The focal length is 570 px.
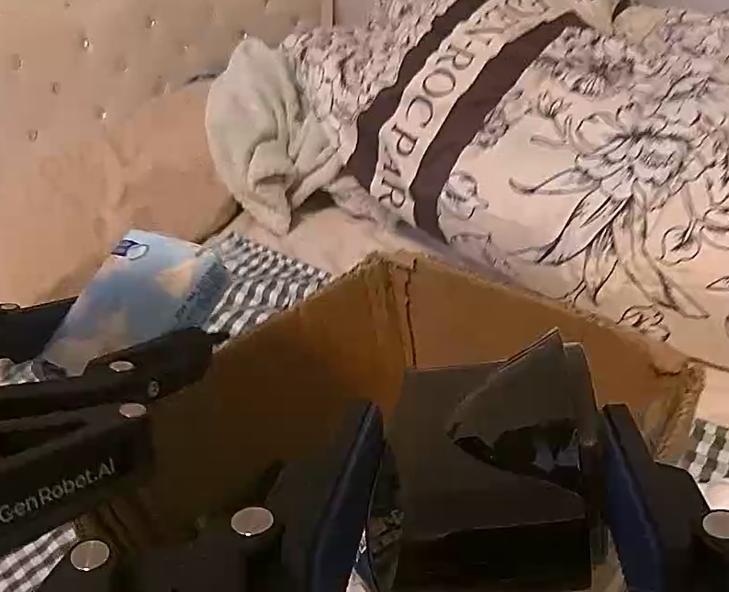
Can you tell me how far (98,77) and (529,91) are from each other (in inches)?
44.62

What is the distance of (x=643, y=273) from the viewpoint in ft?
1.419

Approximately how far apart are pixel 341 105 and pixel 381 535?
0.577 m

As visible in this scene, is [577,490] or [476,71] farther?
[476,71]

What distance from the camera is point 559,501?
0.100 meters

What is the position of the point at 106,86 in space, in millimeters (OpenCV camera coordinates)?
(-660, -490, 1229)

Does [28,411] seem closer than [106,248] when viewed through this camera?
Yes

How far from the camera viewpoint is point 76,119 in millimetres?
1205

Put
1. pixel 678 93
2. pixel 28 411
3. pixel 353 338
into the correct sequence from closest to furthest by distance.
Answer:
1. pixel 28 411
2. pixel 353 338
3. pixel 678 93

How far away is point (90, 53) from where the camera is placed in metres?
1.178

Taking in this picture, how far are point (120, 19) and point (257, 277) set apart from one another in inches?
38.82

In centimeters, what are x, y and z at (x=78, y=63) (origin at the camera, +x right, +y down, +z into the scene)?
(-71.9, -53.1, 116.4)

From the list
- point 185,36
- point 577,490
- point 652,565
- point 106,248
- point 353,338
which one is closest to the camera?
point 652,565

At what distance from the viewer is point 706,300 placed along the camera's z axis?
1.318ft

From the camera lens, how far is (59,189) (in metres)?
0.669

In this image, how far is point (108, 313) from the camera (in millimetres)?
190

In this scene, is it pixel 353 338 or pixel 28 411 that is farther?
pixel 353 338

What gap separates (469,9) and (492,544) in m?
0.582

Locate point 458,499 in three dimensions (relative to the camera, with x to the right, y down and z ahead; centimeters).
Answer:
(1.7, 4.0, 10.6)

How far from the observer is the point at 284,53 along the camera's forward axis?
78.4 centimetres

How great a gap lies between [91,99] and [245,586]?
141.4 cm

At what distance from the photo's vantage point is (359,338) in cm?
39.2

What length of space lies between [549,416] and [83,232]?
0.644 meters
